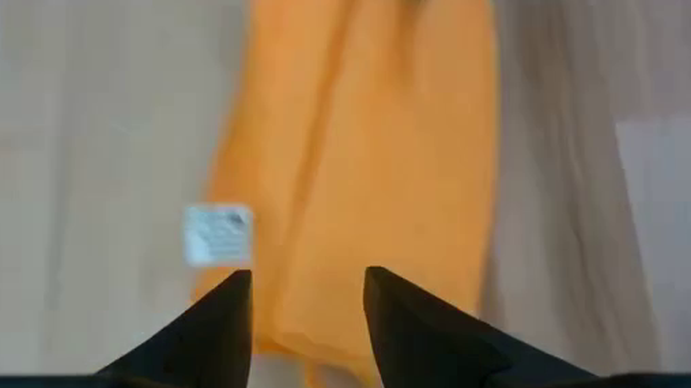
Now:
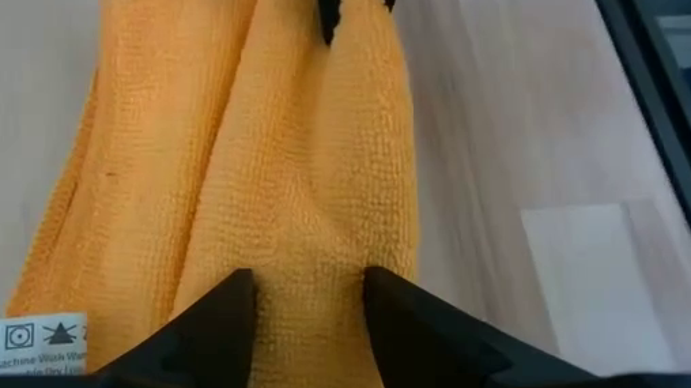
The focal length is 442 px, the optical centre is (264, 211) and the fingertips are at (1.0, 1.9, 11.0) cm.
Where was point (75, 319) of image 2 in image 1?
[245, 212]
